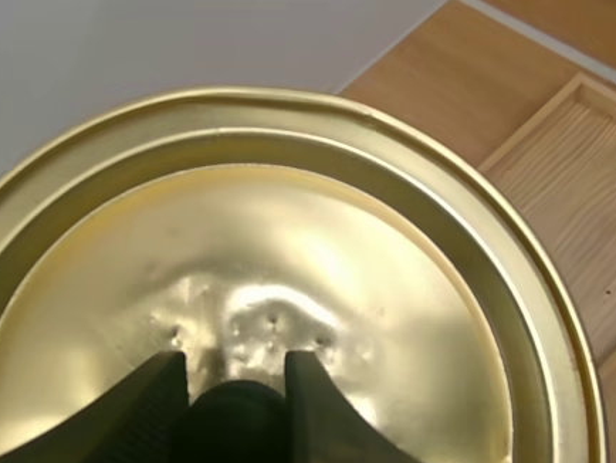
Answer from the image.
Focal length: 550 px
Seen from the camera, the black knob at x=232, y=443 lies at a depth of 113 mm.
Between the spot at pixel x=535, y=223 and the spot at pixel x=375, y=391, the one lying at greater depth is the spot at pixel x=535, y=223.
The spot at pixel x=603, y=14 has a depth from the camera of 495 mm.
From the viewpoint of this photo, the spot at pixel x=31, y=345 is 146 mm away.
